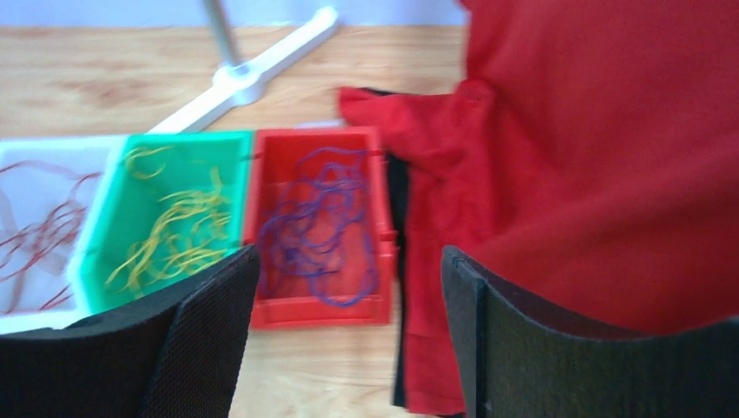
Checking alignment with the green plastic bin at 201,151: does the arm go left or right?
Confirmed: left.
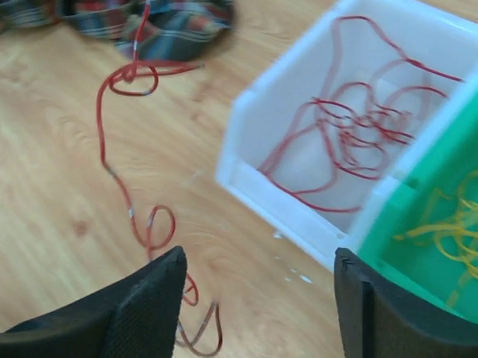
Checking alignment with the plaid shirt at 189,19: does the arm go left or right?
Confirmed: left.
